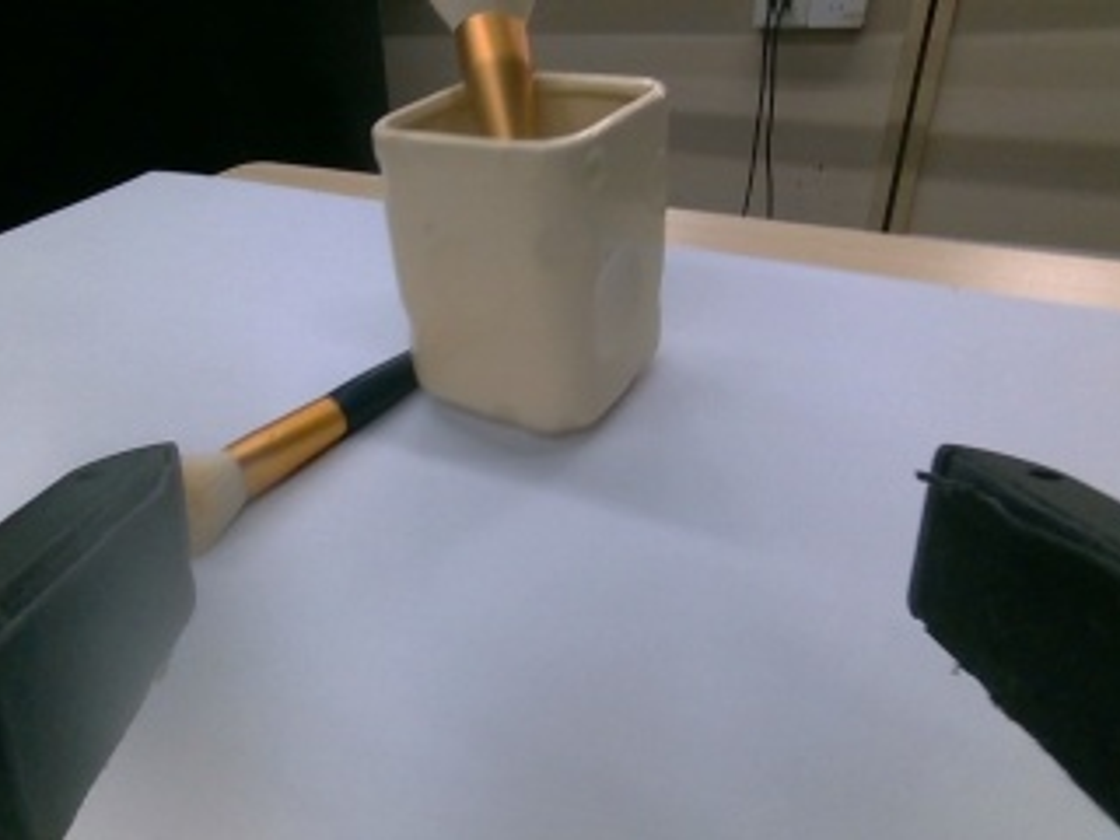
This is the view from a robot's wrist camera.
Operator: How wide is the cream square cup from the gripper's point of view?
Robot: 9.6 cm
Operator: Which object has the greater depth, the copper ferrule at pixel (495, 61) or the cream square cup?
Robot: The copper ferrule
